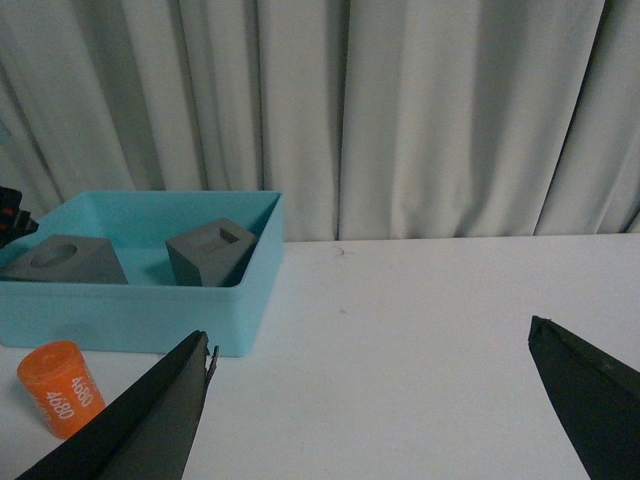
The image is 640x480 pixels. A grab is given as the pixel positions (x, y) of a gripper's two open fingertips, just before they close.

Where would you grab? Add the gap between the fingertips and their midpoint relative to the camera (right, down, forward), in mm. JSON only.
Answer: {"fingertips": [[17, 407], [100, 362]], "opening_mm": 68, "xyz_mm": [-233, 125, 355]}

